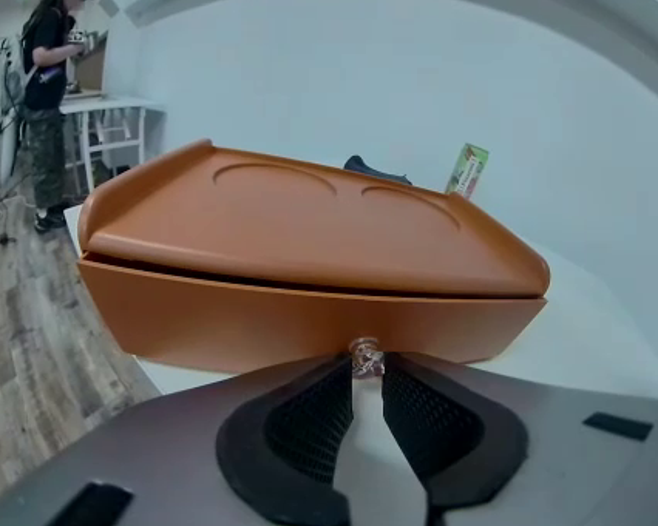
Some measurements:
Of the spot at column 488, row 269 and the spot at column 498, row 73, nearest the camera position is the spot at column 488, row 269.
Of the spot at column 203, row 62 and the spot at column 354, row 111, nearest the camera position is the spot at column 354, row 111.
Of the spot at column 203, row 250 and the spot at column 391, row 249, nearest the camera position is the spot at column 203, row 250.
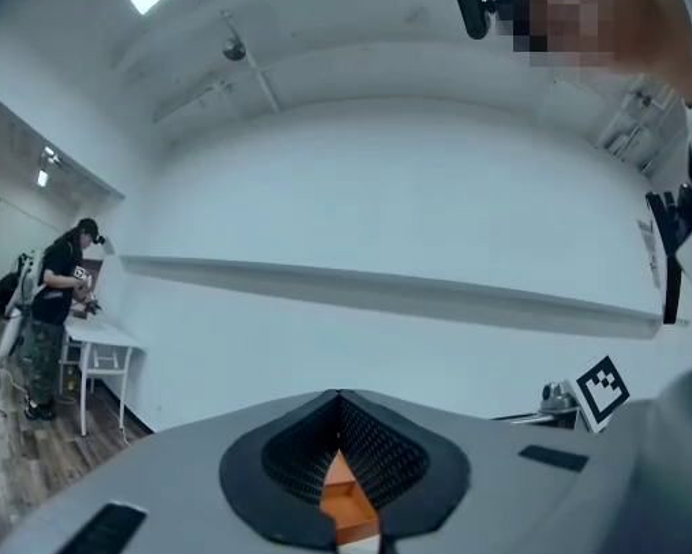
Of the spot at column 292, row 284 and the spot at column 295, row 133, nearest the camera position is the spot at column 292, row 284.
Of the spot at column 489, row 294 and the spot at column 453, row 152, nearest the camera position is the spot at column 489, row 294.
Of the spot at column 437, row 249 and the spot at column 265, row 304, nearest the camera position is the spot at column 437, row 249.
